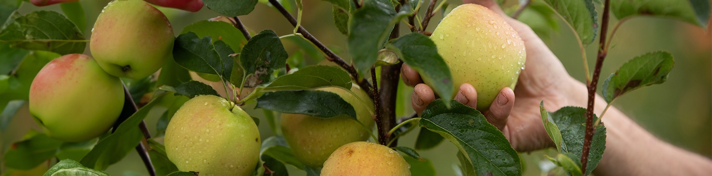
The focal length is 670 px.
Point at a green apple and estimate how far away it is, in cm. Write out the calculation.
Position in the image: (75, 98)
Edge pixels: (29, 94), (123, 103)
Size in the image = √((123 - 29)² + (103 - 94)²) = 94 px
True size ≈ 7.6 cm
Depth = focal length · true size / size in the image = 670 · 7.6 / 94 = 54.2 cm
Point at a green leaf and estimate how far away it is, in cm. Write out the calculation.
Position in the image: (307, 103)
Edge pixels: (257, 99), (353, 108)
Size in the image = √((353 - 257)² + (108 - 99)²) = 96 px
True size ≈ 7.3 cm
Depth = focal length · true size / size in the image = 670 · 7.3 / 96 = 50.9 cm
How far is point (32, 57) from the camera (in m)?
0.64
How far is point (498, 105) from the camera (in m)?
0.51
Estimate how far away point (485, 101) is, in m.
0.53
